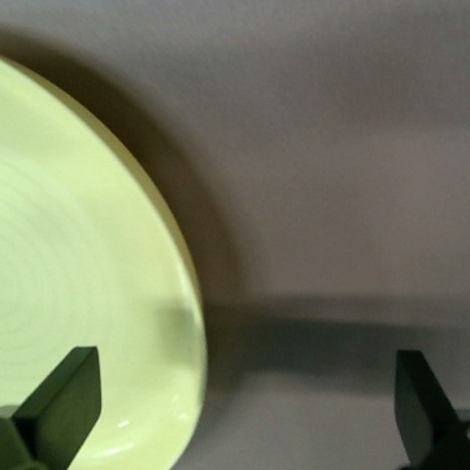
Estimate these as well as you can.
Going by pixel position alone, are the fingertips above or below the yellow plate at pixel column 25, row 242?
below

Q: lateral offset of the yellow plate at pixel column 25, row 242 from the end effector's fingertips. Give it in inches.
3.0 inches to the left

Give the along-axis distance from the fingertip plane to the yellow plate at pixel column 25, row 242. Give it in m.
0.008 meters

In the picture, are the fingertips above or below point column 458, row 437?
above

